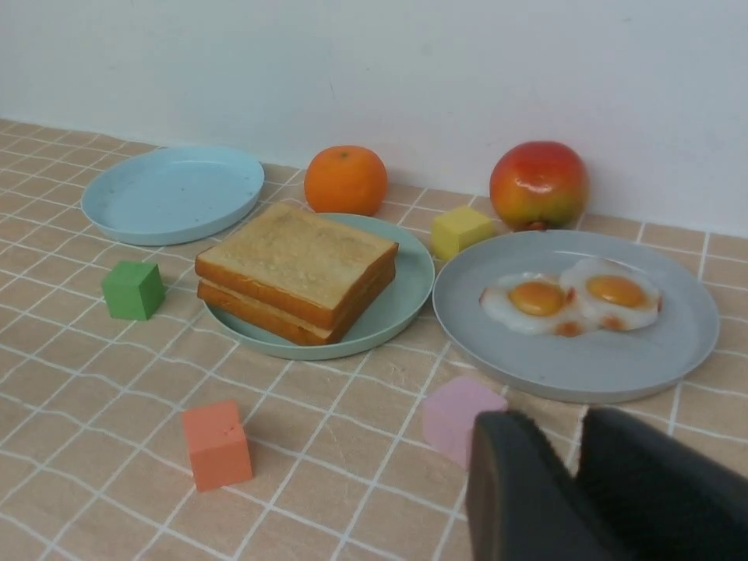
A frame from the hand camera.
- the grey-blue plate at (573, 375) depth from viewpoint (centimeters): 46.9
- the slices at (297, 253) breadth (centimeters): 12.5
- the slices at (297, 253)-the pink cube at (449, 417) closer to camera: pink cube
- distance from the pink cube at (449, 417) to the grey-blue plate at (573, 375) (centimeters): 11.4
